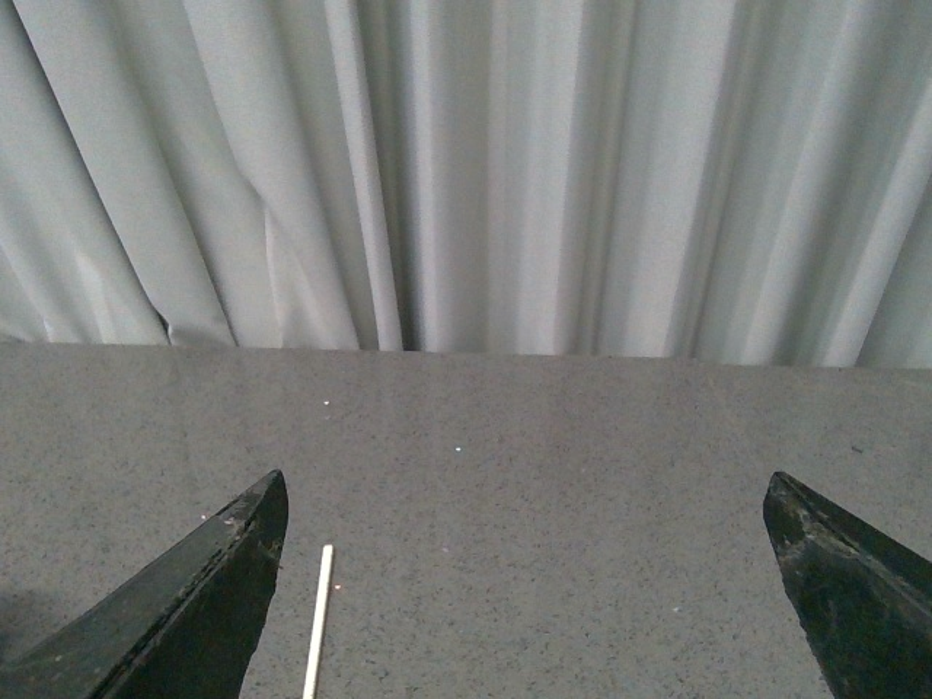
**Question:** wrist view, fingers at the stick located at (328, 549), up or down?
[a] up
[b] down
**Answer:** [b] down

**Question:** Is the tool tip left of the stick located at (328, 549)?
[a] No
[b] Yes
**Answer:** [a] No

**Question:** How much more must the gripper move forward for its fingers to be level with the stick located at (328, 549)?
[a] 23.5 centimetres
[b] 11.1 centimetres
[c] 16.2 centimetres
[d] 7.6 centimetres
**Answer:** [a] 23.5 centimetres

